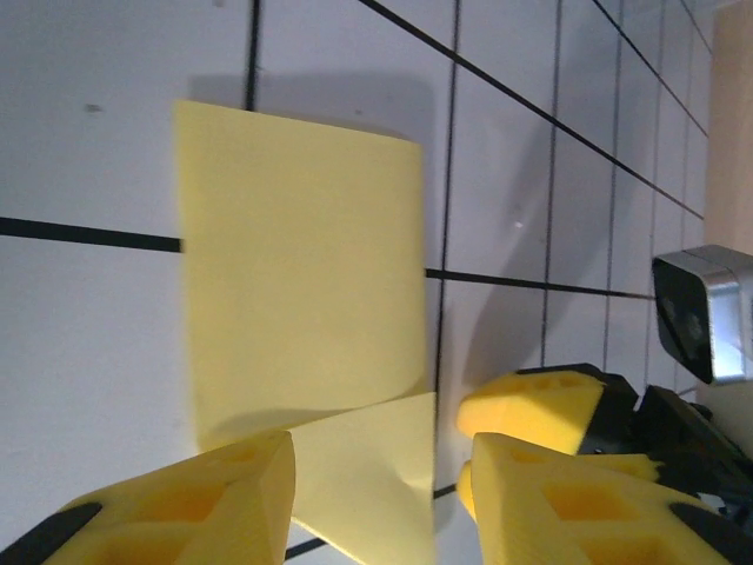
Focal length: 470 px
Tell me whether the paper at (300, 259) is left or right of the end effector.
left

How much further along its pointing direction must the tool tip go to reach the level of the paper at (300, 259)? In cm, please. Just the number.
7.6

